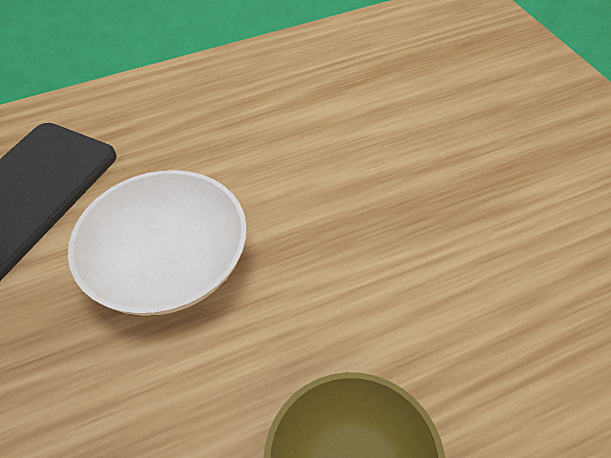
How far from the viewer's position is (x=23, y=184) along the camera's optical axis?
380mm

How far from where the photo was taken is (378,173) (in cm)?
39.0

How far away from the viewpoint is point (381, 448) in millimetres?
275

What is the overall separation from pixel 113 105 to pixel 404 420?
318 mm

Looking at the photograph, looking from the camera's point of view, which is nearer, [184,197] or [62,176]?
[184,197]

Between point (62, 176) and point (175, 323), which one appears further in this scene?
point (62, 176)

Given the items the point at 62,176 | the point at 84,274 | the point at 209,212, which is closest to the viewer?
the point at 84,274

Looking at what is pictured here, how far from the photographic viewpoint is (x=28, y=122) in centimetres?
42.9

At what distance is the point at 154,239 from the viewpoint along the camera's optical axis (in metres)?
0.355

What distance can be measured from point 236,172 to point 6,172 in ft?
0.512

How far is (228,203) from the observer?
343mm

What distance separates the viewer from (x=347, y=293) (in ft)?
1.093

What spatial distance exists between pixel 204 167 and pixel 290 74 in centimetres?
11.6

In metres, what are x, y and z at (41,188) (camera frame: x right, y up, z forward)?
(-0.175, 0.027, 0.377)

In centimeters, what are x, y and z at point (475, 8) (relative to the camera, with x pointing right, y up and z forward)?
(15.2, 19.8, 50.9)

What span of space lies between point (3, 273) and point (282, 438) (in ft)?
0.656

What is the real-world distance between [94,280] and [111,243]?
0.031m

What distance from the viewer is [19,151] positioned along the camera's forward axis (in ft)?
1.309

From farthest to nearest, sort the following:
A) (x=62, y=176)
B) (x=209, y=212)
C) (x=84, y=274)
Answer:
(x=62, y=176)
(x=209, y=212)
(x=84, y=274)

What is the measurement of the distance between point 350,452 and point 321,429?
1.8 centimetres

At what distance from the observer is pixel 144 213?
35.9 centimetres

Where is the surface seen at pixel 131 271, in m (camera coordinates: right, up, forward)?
(-0.104, -0.025, 0.341)

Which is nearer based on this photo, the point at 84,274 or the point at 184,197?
the point at 84,274
